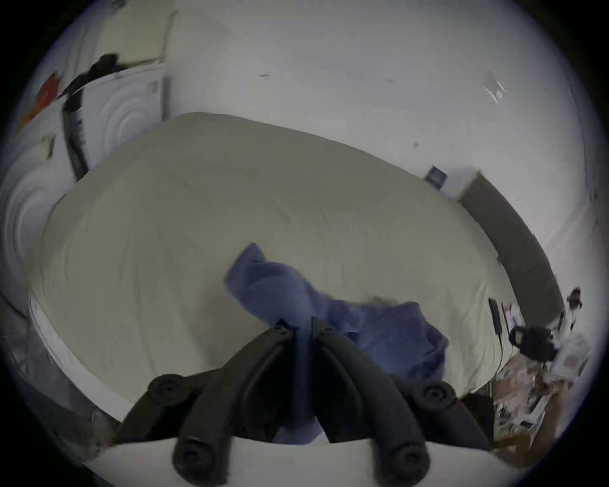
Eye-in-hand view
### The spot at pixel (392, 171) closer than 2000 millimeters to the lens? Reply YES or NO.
YES.

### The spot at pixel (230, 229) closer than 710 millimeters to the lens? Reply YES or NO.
YES.

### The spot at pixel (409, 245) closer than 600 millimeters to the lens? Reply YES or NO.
YES.

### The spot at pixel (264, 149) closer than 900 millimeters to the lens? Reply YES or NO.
YES.

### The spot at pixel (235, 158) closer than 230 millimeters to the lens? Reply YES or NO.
NO.

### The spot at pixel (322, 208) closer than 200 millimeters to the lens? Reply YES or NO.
NO.

